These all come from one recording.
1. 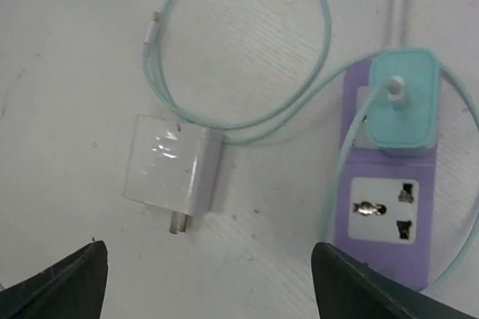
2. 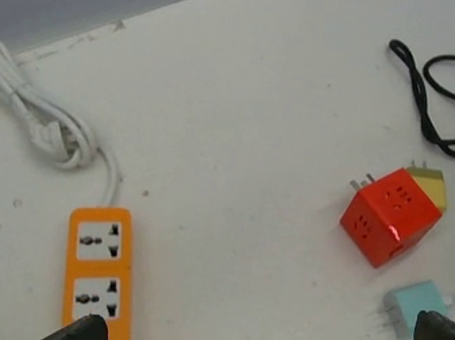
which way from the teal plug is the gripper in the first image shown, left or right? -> left
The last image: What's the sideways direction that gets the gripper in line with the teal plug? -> right
